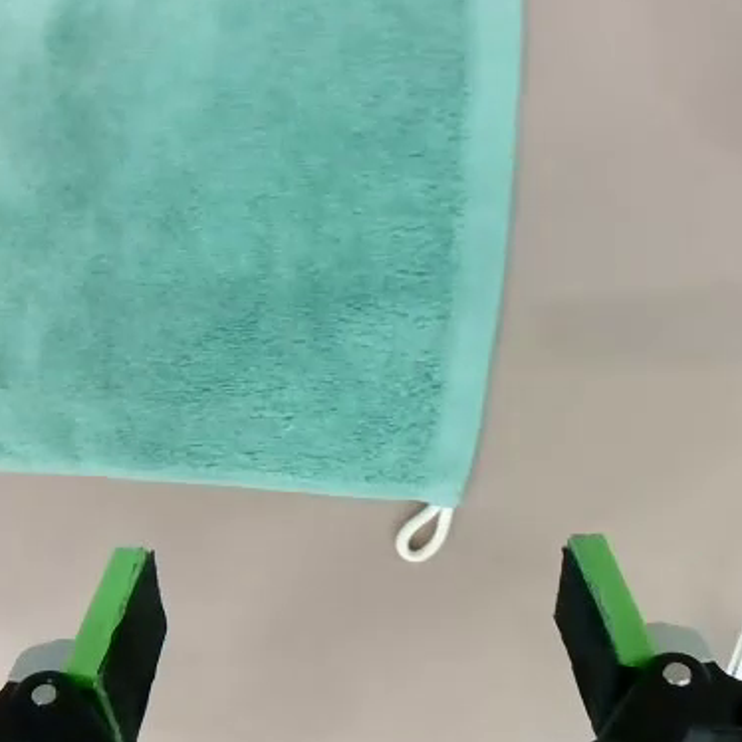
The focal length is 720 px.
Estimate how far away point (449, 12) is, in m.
0.25
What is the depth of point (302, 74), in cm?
25.4
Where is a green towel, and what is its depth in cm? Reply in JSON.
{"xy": [145, 171], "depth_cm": 26.5}
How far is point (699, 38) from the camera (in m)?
0.25
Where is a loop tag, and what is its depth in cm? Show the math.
Position in the image: (421, 534)
Edge pixels: (400, 557), (451, 506)
Size in the image = √((451 − 400)² + (557 − 506)²) = 72 px
Real size ≈ 3.3 cm
Depth = focal length × real size ÷ size in the image = 720 × 3.3 ÷ 72 = 33.0 cm
